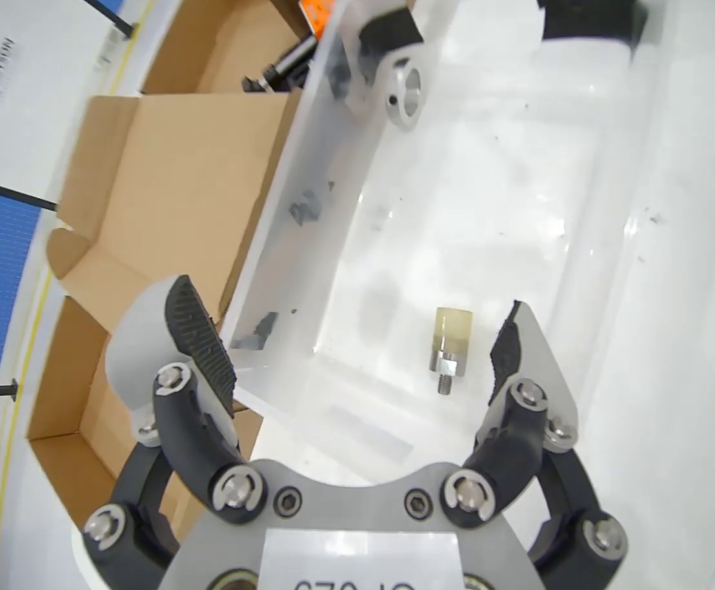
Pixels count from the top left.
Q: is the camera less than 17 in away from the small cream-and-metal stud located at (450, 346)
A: yes
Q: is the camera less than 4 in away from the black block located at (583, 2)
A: no
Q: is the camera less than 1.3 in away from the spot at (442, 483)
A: no
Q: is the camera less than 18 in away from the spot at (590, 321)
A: yes
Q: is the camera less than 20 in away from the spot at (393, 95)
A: yes
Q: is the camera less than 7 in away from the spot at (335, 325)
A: no
